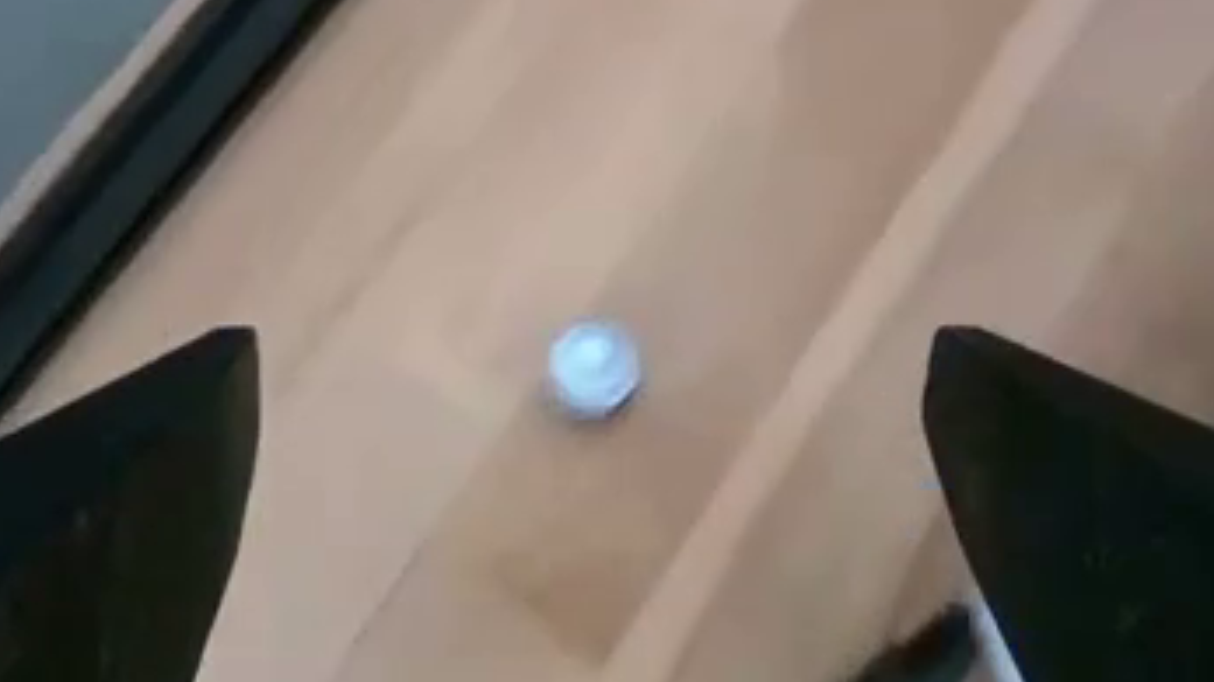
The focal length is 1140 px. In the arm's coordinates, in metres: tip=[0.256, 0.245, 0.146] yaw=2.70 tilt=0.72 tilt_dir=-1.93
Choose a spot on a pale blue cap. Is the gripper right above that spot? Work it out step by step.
Pale blue cap: pixel (593, 368)
Where the gripper would land: (602, 513)
Offset right in the picture: about -0.002 m
Offset up in the picture: about 0.027 m
Picture right, in the arm's axes = (cos(yaw), sin(yaw)) = (cos(2.70), sin(2.70)) = (-0.904, 0.427)
Picture up, in the arm's axes = (-sin(yaw), cos(yaw)) = (-0.427, -0.904)
Move = offset right * picture right + offset up * picture up = -0.002 * (-0.904, 0.427) + 0.027 * (-0.427, -0.904) = (-0.010, -0.025) m
Target = tip + move = (0.256, 0.245) + (-0.010, -0.025) = (0.246, 0.220) m
Length of the move = sqrt((-0.010)^2 + (-0.025)^2) = 0.027 m
Lined up (within 0.02 m)? 0.027 >= 0.02, so no
